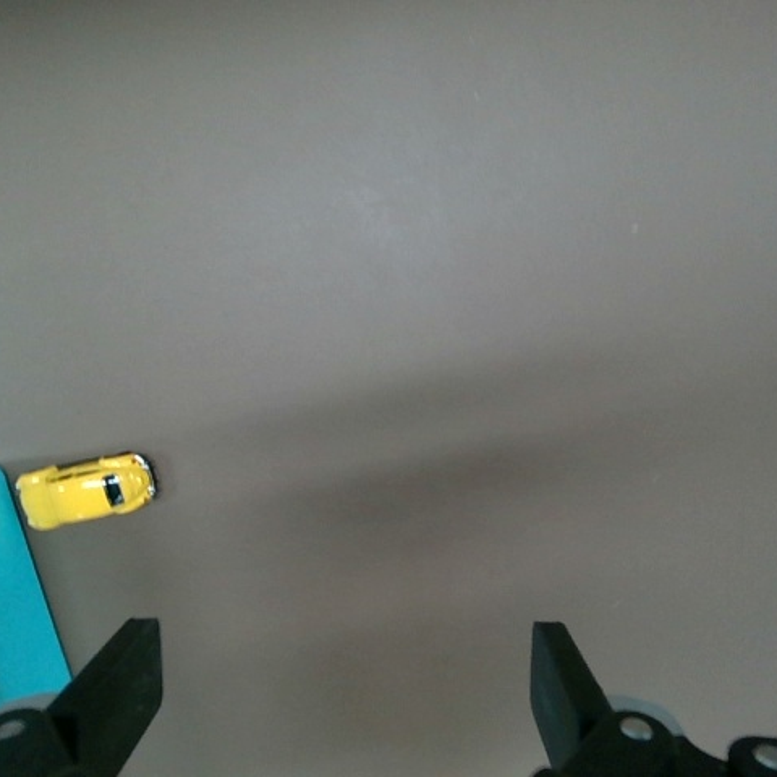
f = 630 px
Give the lateral move that would center the gripper on the car.
Left 8.9 inches.
How far does the arm still need to advance before the fingertips are even with the car?
12.7 inches.
